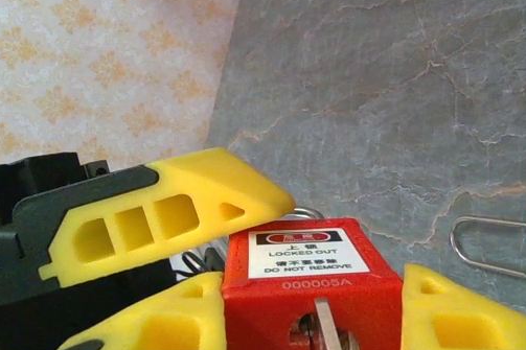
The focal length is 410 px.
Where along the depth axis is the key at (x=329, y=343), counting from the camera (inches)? 2.8
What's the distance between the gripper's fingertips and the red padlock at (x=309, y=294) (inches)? 0.6
